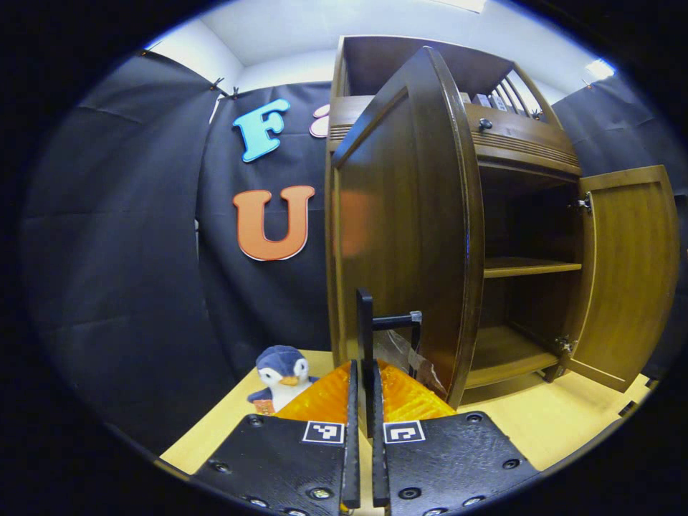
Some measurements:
Which one is farther, camera-wise: the surface at x=529, y=354 or the surface at x=254, y=233?
Answer:
surface at x=254, y=233
For this image, is the surface at x=276, y=269 less than 200 centimetres away from the camera? Return a boolean.
Answer:
True
Which of the surface at x=209, y=201 or the surface at x=524, y=304 is the shorter distance from the camera?
Answer:
surface at x=524, y=304
From the surface at x=276, y=269, how far is the surface at x=209, y=201? In cm, please. Roughly is fine. Just the number.
Answer:
43
Which object has the greater depth, the surface at x=555, y=302 or the surface at x=332, y=402?
Answer:
surface at x=555, y=302
Checking: how far is the surface at x=254, y=233 from the surface at x=332, y=402? In cm, please. Roughly is fine. Just the number.
Answer:
82
